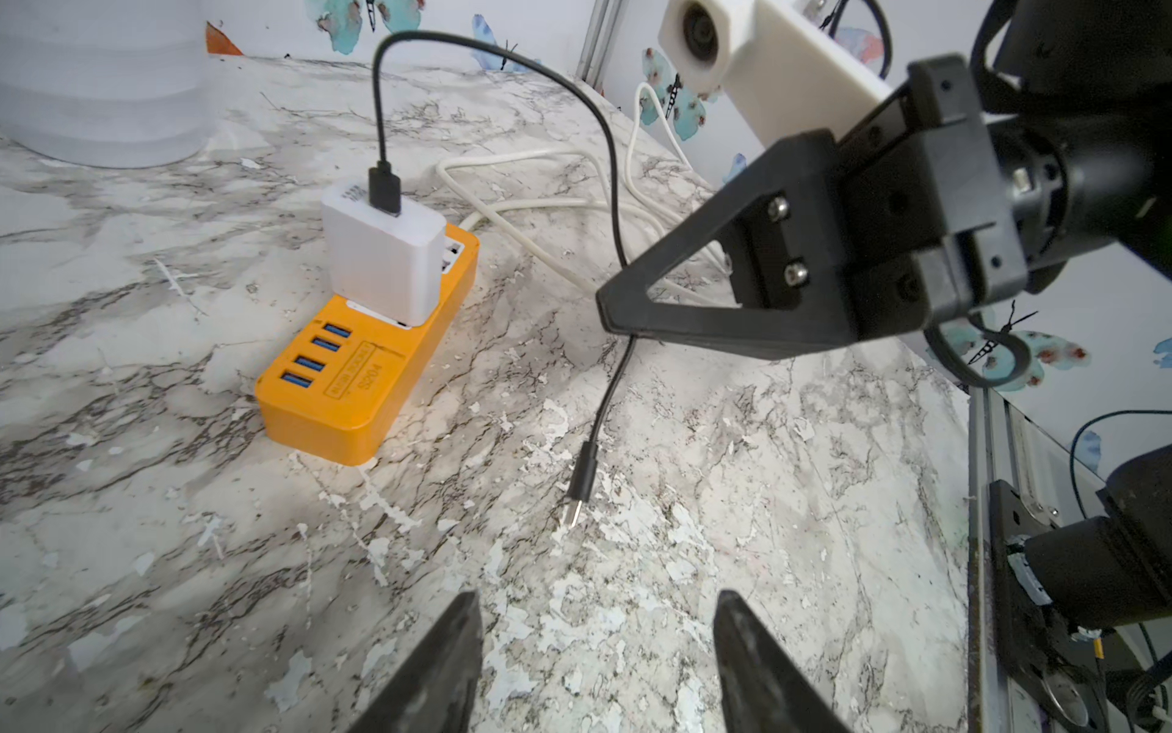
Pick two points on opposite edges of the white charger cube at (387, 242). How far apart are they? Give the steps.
Real size ≈ 6.3 cm
Opposite edges: (339, 294), (423, 205)
Size in pixels = √((423 − 339)² + (294 − 205)²) = 122 px
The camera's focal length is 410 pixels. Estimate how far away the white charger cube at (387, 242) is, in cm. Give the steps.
Depth = focal length × real size ÷ size in pixels = 410 × 6.3 ÷ 122 = 21.2 cm
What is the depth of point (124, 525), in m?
0.155
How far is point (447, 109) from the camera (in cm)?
44.0
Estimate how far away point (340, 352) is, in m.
0.196
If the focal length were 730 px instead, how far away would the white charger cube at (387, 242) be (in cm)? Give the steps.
Depth = focal length × real size ÷ size in pixels = 730 × 6.3 ÷ 122 = 37.7 cm
